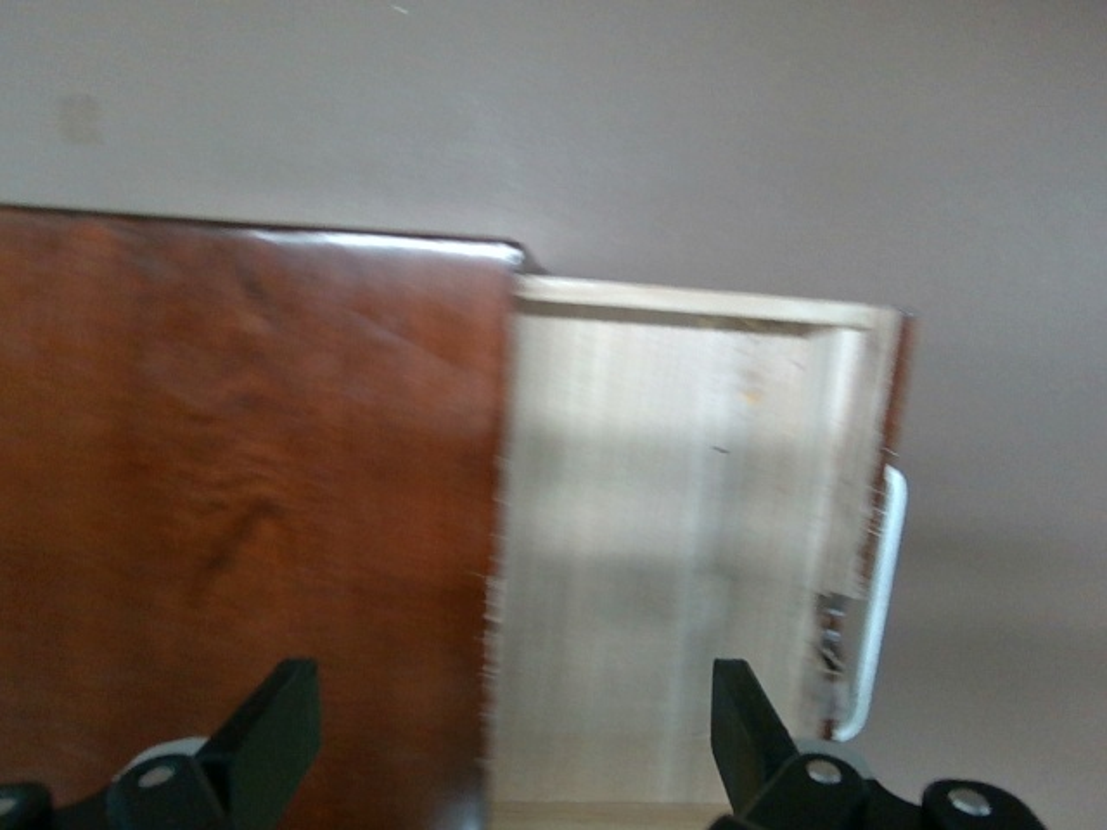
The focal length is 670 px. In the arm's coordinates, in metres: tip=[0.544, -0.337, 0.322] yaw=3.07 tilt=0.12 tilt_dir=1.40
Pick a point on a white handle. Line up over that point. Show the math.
White handle: pixel (851, 725)
Where the gripper would land: (544, 454)
Gap right in the picture ≈ 0.167 m
Gap up in the picture ≈ -0.148 m
Picture right, in the arm's axes = (cos(yaw), sin(yaw)) = (cos(3.07), sin(3.07)) = (-0.997, 0.072)
Picture up, in the arm's axes = (-sin(yaw), cos(yaw)) = (-0.072, -0.997)
Move = gap right × picture right + gap up × picture up = 0.167 × (-0.997, 0.072) + (-0.148) × (-0.072, -0.997) = (-0.156, 0.160) m
New position = tip + move = (0.544, -0.337) + (-0.156, 0.160) = (0.388, -0.177) m
Distance to move = √((-0.156)² + 0.160²) = 0.223 m
Lined up already (within 0.02 m)? 0.223 ≥ 0.02, so no
